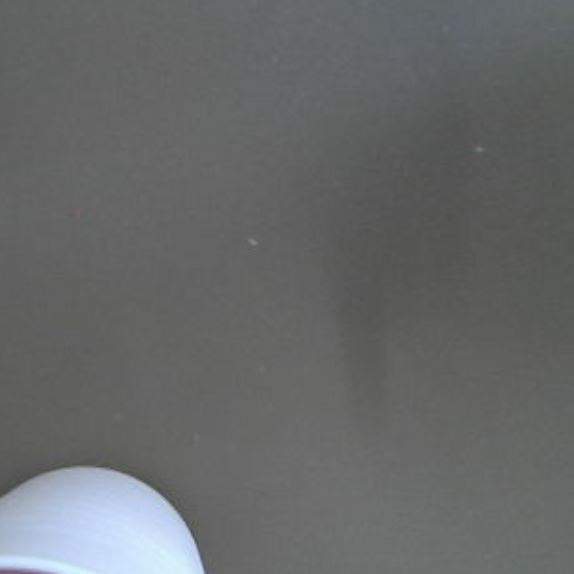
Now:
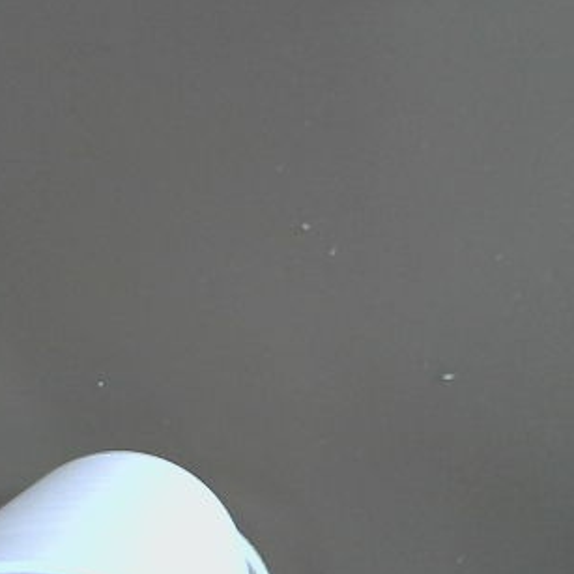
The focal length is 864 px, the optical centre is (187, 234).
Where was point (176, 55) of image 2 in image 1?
out of view
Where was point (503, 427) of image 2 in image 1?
out of view
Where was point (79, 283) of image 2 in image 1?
out of view
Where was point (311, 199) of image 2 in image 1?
out of view
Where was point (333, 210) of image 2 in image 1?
out of view
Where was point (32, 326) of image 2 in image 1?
out of view
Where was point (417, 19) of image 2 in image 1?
out of view
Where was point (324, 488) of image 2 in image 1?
out of view
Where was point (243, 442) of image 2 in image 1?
out of view
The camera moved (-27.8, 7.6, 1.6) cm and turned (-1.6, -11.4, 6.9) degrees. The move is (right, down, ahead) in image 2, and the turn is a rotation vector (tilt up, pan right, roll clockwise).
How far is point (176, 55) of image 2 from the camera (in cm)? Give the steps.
In image 1: out of view, so can't triangulate
Depth ≈ 27.5 cm
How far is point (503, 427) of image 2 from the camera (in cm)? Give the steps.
In image 1: out of view, so can't triangulate
Depth ≈ 26.0 cm
